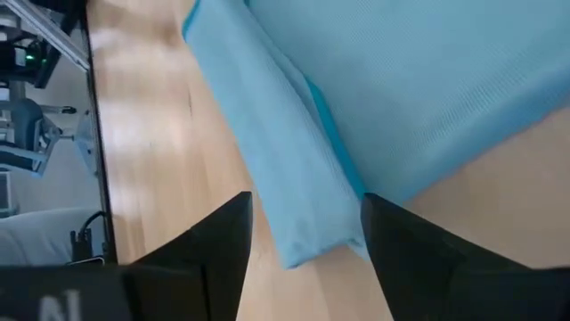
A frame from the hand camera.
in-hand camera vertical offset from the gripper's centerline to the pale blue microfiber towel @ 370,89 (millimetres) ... up 37
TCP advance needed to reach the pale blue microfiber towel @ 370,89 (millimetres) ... 67
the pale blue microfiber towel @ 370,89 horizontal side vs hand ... right
